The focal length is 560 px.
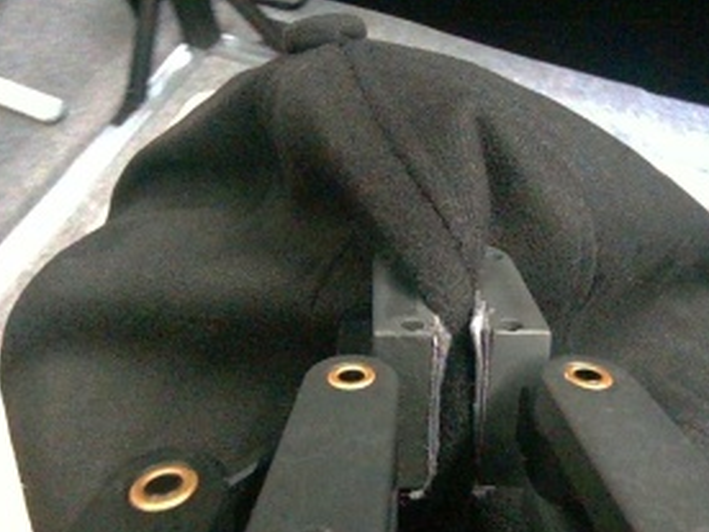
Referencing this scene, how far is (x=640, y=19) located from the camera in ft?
3.947

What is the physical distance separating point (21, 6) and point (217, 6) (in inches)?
23.94

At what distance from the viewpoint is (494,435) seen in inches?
3.34

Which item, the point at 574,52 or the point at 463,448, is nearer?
the point at 463,448

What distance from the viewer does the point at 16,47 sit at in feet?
5.357

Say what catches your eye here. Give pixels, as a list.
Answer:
- cap [265, 219]

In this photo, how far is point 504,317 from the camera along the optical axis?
0.085 m

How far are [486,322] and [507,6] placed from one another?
4.682 feet

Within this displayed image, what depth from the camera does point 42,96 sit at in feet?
4.846

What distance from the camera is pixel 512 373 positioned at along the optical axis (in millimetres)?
82

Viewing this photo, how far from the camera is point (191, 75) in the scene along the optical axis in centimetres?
153.6

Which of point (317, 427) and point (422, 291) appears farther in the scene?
point (422, 291)

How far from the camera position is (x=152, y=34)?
4.499ft

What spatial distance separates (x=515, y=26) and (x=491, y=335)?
1456 mm

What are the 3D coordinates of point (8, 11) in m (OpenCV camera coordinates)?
(-1.029, -0.760, 1.720)

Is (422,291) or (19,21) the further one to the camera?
(19,21)

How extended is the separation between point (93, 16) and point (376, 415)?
195.1cm

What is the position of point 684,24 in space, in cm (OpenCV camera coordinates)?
(72.1, -52.8, 117.4)
